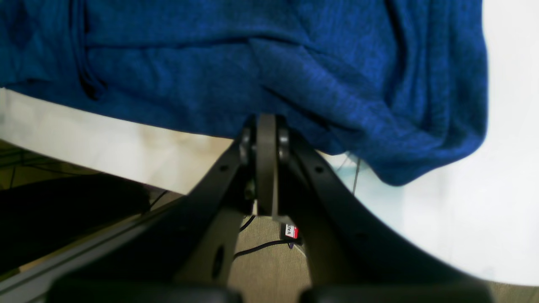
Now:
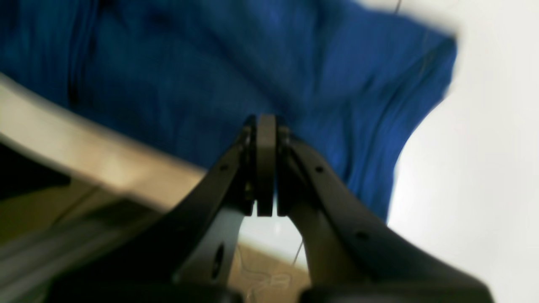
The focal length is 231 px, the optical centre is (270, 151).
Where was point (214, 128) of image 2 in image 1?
[214, 92]
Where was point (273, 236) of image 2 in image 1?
hidden
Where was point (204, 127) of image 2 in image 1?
[204, 94]
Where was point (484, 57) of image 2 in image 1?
out of view
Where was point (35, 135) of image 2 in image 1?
[75, 148]
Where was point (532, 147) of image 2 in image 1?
out of view
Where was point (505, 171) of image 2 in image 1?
out of view
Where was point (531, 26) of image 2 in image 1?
out of view
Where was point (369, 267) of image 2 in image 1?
on the gripper
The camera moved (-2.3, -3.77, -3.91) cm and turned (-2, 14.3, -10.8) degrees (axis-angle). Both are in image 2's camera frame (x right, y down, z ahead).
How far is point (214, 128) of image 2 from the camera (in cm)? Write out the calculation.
Same point in image 1: (214, 92)
Lens distortion: small
With the camera's turn undone = (214, 92) rotated by (2, -14.3, 10.8) degrees = (162, 61)
Shift in y = 61 - 128 = -67 px
Pixels from centre = 61 - 151 = -90 px
Depth = (focal length · move down - pixels from centre · move ahead) / shift = (231 · (-3.77) - (-90) · (-3.91)) / (-67) = (-870.87 - 351.9) / (-67) = -1222.77 / (-67) = 18.3 cm
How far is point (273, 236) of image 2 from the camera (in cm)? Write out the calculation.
Same point in image 1: hidden, so can't triangulate
Depth ≈ 19.6 cm
